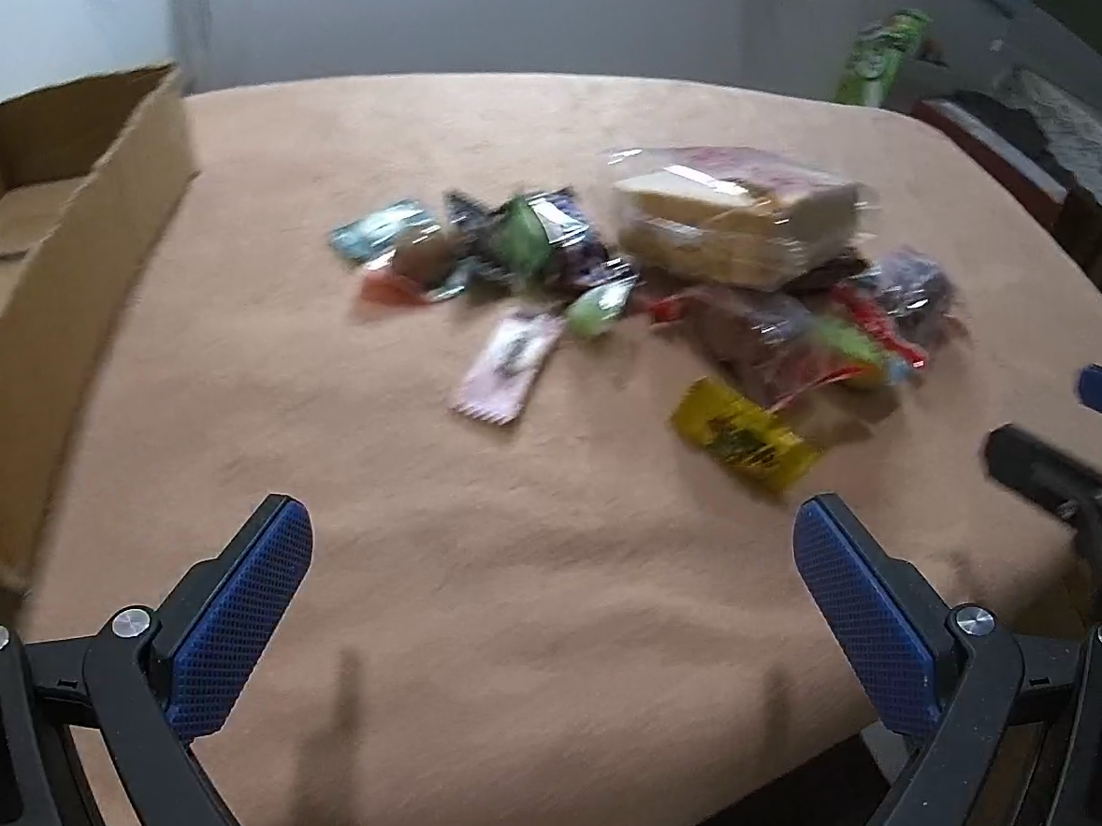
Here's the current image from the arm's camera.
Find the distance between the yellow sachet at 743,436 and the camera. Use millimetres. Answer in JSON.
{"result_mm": 174}

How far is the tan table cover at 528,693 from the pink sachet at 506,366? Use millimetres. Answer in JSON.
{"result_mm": 107}

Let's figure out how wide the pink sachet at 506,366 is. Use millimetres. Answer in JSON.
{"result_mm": 22}

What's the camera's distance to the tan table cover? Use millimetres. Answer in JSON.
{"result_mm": 125}

